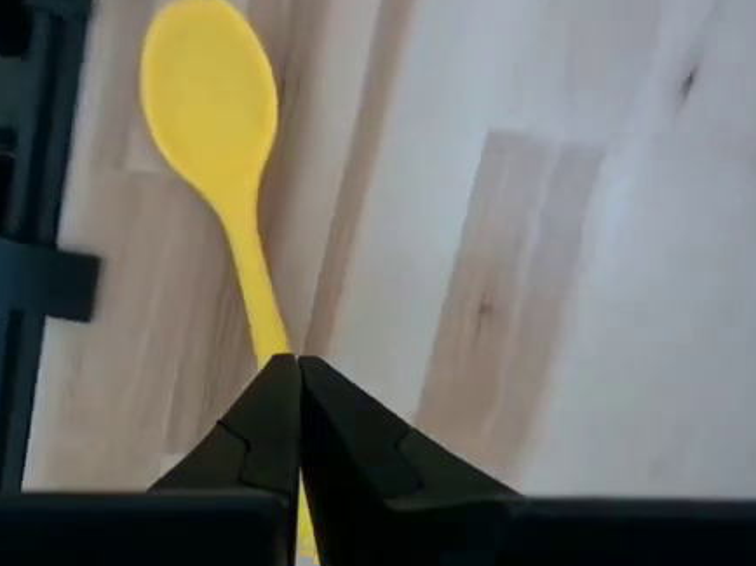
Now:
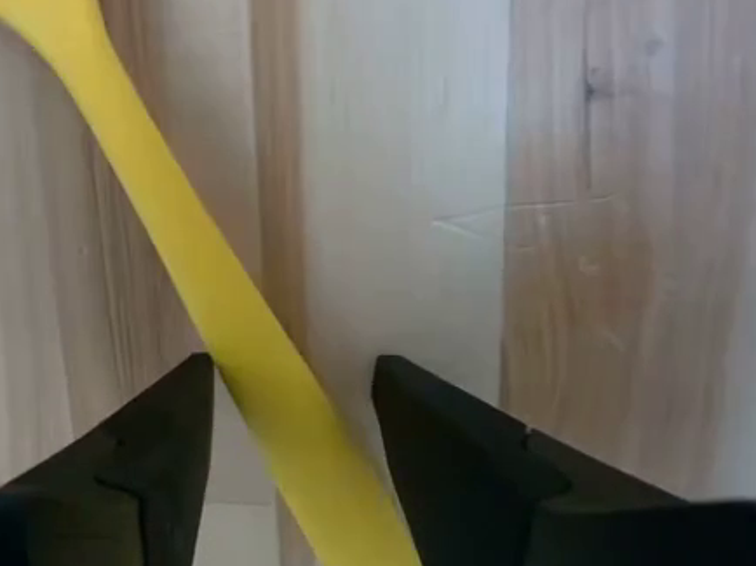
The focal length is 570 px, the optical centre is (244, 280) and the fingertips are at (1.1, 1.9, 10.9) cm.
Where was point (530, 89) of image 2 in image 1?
[456, 299]
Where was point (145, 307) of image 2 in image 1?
[233, 359]
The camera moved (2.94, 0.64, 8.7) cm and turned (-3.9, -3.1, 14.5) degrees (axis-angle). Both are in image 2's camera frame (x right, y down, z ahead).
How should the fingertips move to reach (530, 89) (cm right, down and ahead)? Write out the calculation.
In image 1: (456, 299)
Lens distortion: small
Without the rotation = (456, 299) rotated by (3.9, 3.1, -14.5) degrees = (485, 202)
Parallax in y = 202 - 89 = 113 px
Pixels from centre = 202 - 280 = -78 px
Depth = (focal length * move down - pixels from centre * move ahead) / parallax = (570 * 0.64 - (-78) * 8.7) / 113 = (364.8 - (-678.6)) / 113 = 1043.4 / 113 = 9.2 cm
Right of the camera = (x - centre x) * depth / focal length = (530 - 244) * 9.2 / 570 = 4.6 cm
Down from the camera = (y - centre y) * depth / focal length = (89 - 280) * 9.2 / 570 = -3.1 cm
Offset = (right, down, depth) - fingertips = (4.6, -3.1, 9.2) - (1.1, 1.9, 10.9) = (3.5, -5.0, -1.7) cm
Between the fingers? no
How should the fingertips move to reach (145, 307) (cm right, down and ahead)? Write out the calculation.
In image 1: (233, 359)
Lens distortion: small
Without the rotation = (233, 359) rotated by (3.9, 3.1, -14.5) degrees = (279, 317)
Parallax in x = 279 - 145 = 134 px
Pixels from centre = 279 - 244 = 35 px
Depth = (focal length * move right - pixels from centre * move ahead) / parallax = (570 * 2.94 - 35 * 8.7) / 134 = (1675.8 - 304.5) / 134 = 1371.3 / 134 = 10.2 cm
Right of the camera = (x - centre x) * depth / focal length = (145 - 244) * 10.2 / 570 = -1.8 cm
Down from the camera = (y - centre y) * depth / focal length = (307 - 280) * 10.2 / 570 = 0.5 cm
Offset = (right, down, depth) - fingertips = (-1.8, 0.5, 10.2) - (1.1, 1.9, 10.9) = (-2.9, -1.4, -0.7) cm
Between the fingers? maybe
